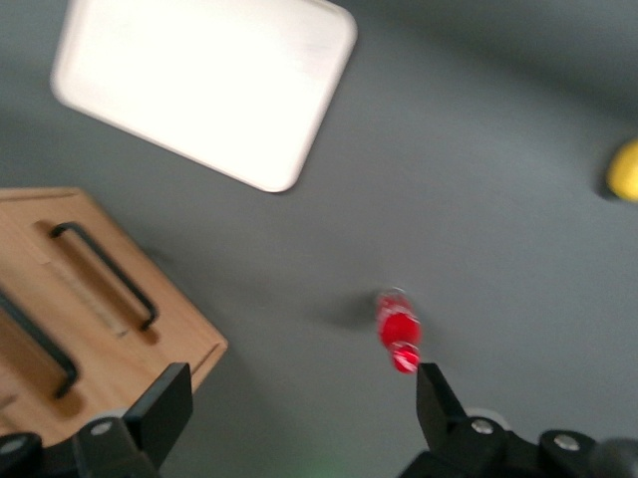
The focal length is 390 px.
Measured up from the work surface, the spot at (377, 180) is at 0.0 inches.
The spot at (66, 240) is 4.7 inches above the work surface.
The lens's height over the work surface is 22.5 inches.
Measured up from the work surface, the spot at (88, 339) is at 8.1 inches.
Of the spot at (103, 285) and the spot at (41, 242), the spot at (41, 242) is higher.
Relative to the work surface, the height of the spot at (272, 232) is 0.0 inches.
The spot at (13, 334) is 10.3 inches above the work surface.
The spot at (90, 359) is 8.7 inches above the work surface.
